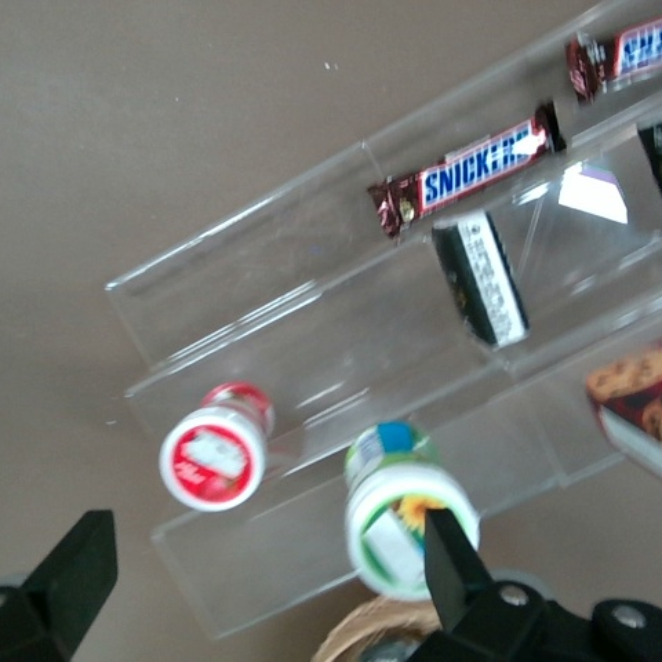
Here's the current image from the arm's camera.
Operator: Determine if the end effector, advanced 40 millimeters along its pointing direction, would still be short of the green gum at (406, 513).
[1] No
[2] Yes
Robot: 2
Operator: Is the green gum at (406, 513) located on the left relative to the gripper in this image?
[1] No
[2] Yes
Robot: 1
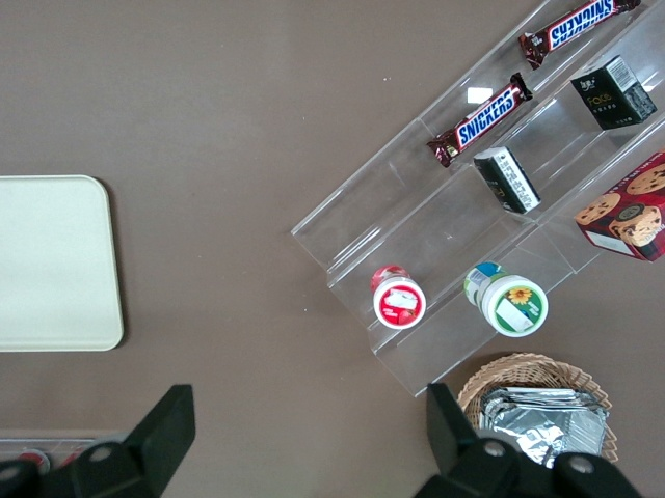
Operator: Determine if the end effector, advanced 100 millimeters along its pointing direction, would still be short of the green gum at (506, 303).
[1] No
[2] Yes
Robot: 2
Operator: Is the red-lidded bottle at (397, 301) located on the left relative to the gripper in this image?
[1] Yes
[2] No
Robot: 2
